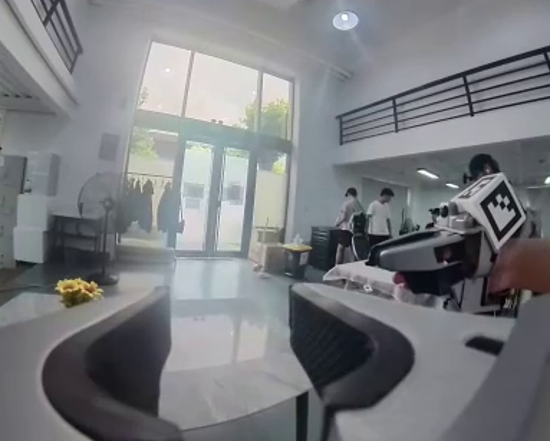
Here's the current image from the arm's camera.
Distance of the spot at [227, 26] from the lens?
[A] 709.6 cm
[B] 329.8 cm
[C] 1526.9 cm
B
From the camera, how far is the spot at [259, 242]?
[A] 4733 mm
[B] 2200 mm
A
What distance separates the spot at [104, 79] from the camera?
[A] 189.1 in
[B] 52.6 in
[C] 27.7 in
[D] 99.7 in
D
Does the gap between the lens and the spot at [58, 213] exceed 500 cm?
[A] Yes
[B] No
B
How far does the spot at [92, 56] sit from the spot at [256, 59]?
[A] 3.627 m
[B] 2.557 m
A
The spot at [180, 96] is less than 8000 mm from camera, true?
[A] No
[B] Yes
B
